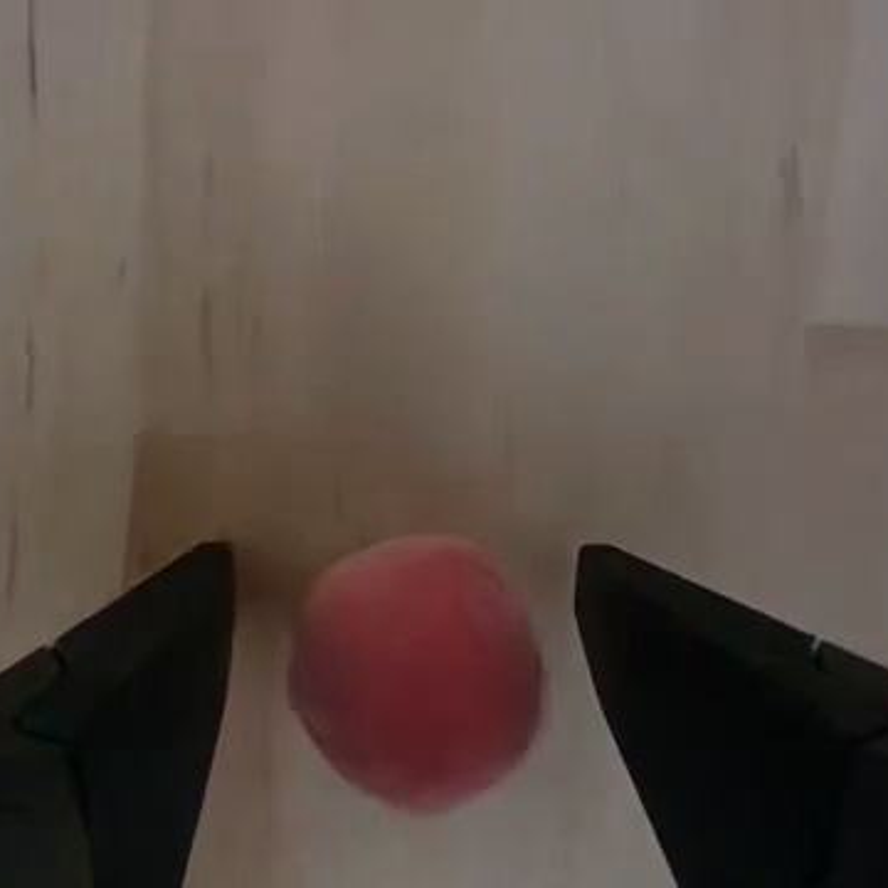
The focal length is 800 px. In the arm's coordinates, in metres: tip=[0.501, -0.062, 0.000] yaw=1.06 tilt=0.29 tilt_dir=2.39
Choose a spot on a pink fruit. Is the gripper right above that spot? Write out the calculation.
Pink fruit: pixel (420, 667)
Where the gripper would land: (410, 591)
Gap right in the picture ≈ -0.003 m
Gap up in the picture ≈ -0.004 m
Picture right, in the arm's axes = (cos(yaw), sin(yaw)) = (cos(1.06), sin(1.06)) = (0.489, 0.872)
Picture up, in the arm's axes = (-sin(yaw), cos(yaw)) = (-0.872, 0.489)
Move = gap right × picture right + gap up × picture up = -0.003 × (0.489, 0.872) + (-0.004) × (-0.872, 0.489) = (0.002, -0.005) m
Target = tip + move = (0.501, -0.062) + (0.002, -0.005) = (0.503, -0.067) m
Length of the move = √(0.002² + (-0.005)²) = 0.005 m
Lined up (within 0.02 m)? 0.005 < 0.02, so yes
